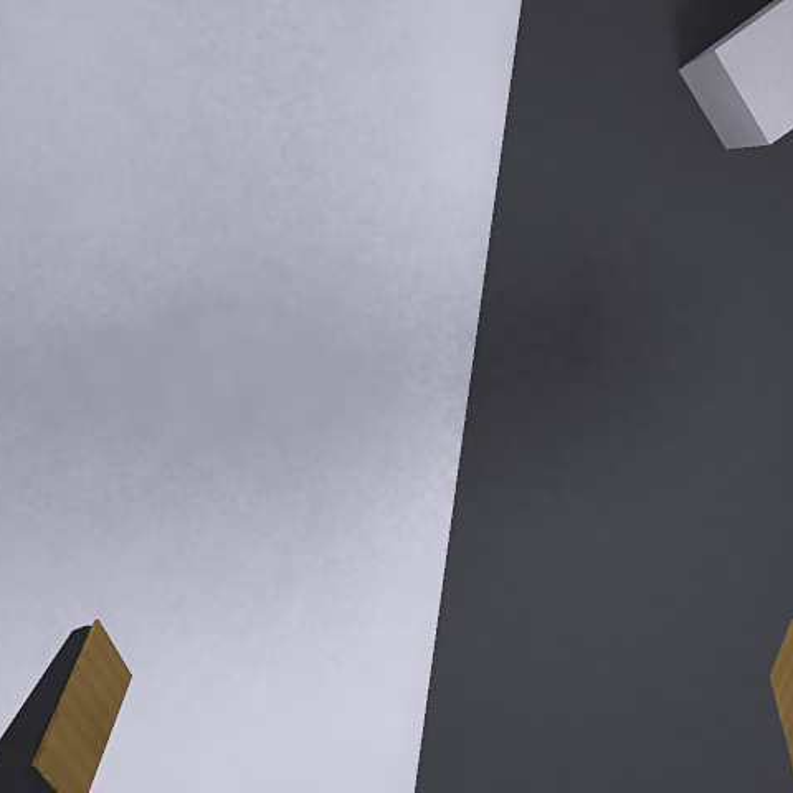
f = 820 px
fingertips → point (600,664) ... 5.1 inches
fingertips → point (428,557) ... 4.3 inches
